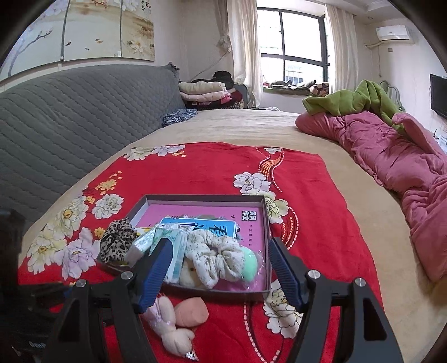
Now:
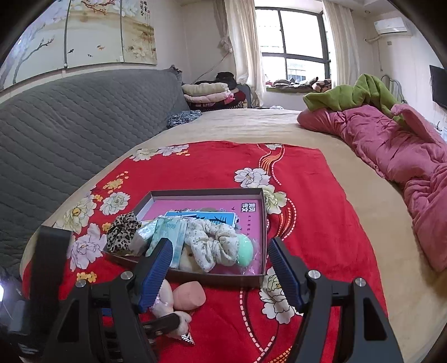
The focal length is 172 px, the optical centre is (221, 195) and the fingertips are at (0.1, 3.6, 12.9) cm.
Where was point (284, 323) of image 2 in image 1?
[289, 337]
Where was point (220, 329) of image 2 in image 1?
[224, 345]
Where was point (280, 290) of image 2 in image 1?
[285, 305]
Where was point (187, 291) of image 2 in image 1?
[189, 308]
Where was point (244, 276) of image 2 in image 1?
[249, 292]
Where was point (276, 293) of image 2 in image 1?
[280, 308]
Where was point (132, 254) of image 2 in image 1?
[128, 265]
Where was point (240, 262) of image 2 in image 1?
[245, 277]
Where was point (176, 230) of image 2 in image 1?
[176, 243]
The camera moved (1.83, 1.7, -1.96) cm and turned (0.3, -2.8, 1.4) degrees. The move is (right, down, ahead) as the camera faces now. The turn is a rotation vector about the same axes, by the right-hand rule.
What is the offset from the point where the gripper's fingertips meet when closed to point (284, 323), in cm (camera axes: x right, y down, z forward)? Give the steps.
Same point in image 1: (289, 337)
Lens distortion: too large to triangulate
Estimated depth ≈ 16.4 cm
Right of the camera ≈ 8.1 cm
Down from the camera ≈ 16.5 cm
From the fingertips = (right, down, depth) - fingertips = (8.1, 16.5, 16.4) - (0.1, 3.6, 12.9) = (8.0, 12.9, 3.5) cm
Would closing now pinch that exact spot? no
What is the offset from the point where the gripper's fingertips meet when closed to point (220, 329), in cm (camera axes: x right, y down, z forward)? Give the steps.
Same point in image 1: (224, 345)
Lens distortion: too large to triangulate
Estimated depth ≈ 18.0 cm
Right of the camera ≈ -0.2 cm
Down from the camera ≈ 18.0 cm
From the fingertips = (right, down, depth) - fingertips = (-0.2, 18.0, 18.0) - (0.1, 3.6, 12.9) = (-0.3, 14.4, 5.1) cm
Would closing now pinch that exact spot? no
